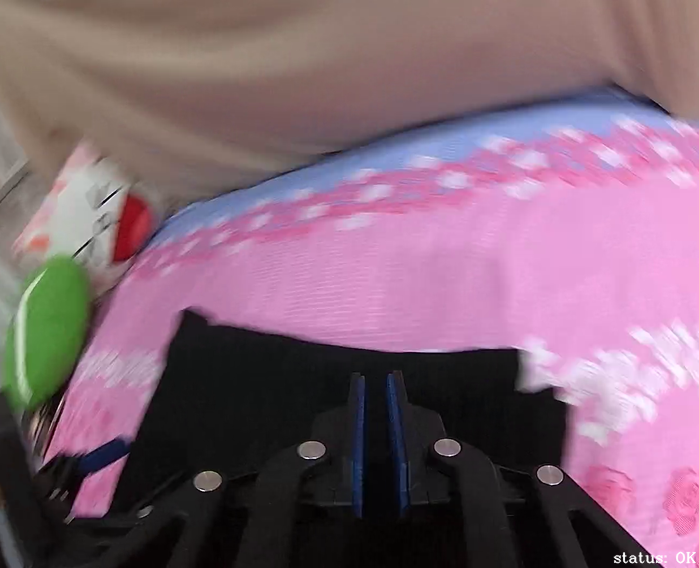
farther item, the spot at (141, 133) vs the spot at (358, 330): the spot at (141, 133)
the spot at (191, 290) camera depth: 451 mm
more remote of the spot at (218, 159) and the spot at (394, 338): the spot at (218, 159)
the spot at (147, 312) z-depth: 482 mm
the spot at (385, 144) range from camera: 494 mm
